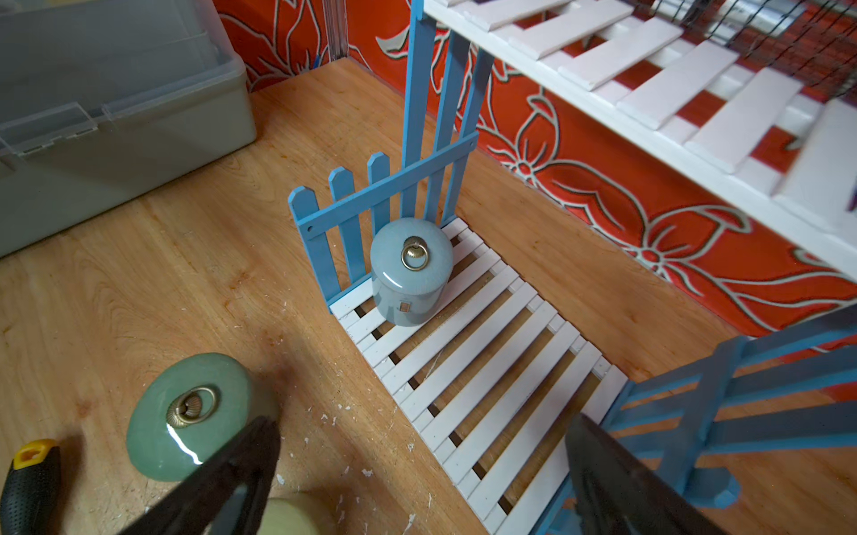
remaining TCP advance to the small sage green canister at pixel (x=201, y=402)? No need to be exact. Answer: 9 cm or so.
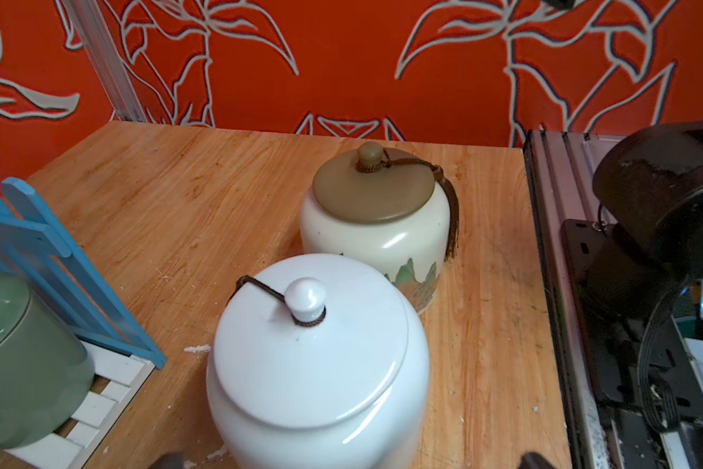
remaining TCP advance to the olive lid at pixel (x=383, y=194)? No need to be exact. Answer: 20 cm or so.
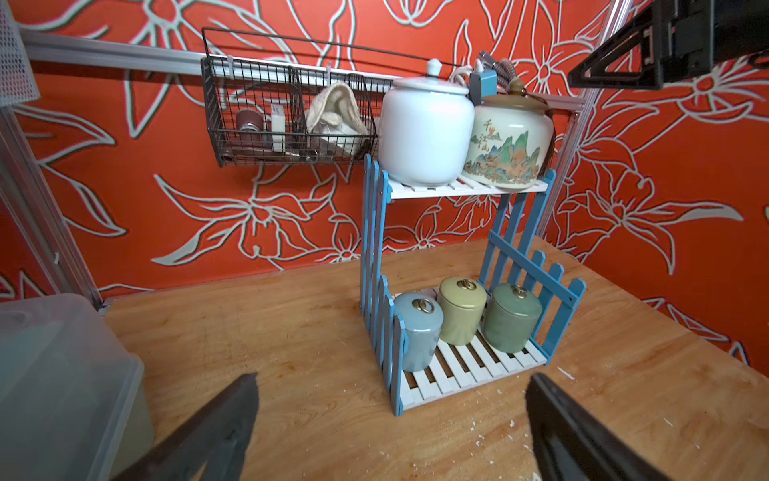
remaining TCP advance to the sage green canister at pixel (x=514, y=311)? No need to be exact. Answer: 27 cm or so.
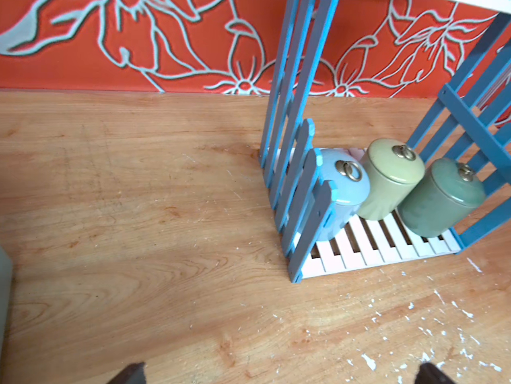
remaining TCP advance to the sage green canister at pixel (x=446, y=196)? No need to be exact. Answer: 27 cm or so.
